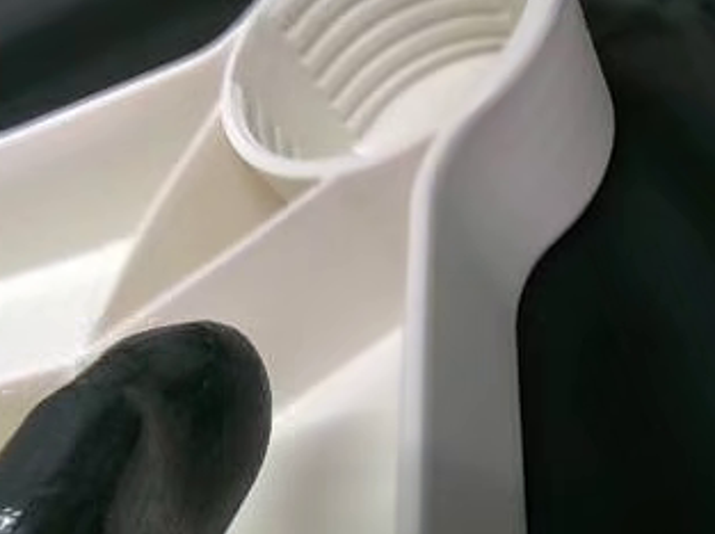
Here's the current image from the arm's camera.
Tell me the distance from the viewpoint to the spot at pixel (204, 489). Tell me briefly.
Answer:
Relative to the camera, the spot at pixel (204, 489) sits at a depth of 9.0 cm.
Tell me the distance from the viewpoint to the spot at pixel (492, 19). Tell me briefly.
Answer:
Relative to the camera, the spot at pixel (492, 19) sits at a depth of 14.5 cm.
Tell me the distance from the viewpoint to the spot at pixel (154, 450). Tell me briefly.
Answer:
Relative to the camera, the spot at pixel (154, 450) sits at a depth of 7.8 cm.
